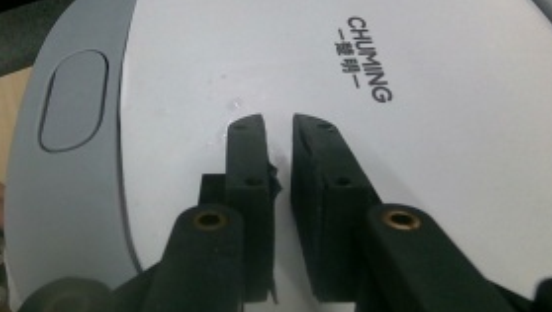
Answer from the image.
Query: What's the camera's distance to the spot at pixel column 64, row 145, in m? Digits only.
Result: 0.125
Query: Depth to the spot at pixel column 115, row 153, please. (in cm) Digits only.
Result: 12.2
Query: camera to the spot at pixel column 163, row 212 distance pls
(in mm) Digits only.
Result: 108
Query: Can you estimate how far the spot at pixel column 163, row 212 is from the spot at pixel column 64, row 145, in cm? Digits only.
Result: 4.3
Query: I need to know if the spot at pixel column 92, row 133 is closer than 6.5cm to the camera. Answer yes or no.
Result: No.
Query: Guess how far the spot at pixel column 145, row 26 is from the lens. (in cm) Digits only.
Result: 14.7
